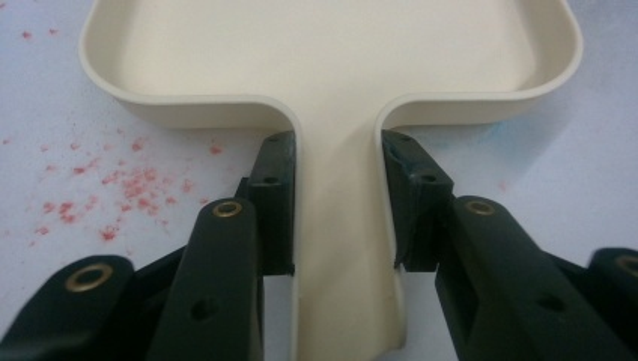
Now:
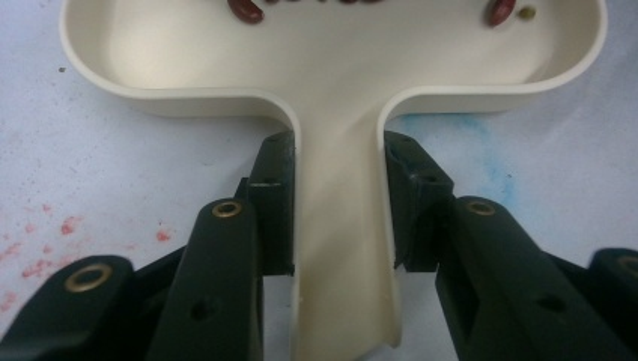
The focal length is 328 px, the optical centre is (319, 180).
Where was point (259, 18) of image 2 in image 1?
out of view
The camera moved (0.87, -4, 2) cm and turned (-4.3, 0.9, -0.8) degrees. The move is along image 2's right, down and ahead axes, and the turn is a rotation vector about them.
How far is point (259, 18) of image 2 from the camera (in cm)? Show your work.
Same point in image 1: out of view, so can't triangulate
Estimated depth ~ 11.7 cm
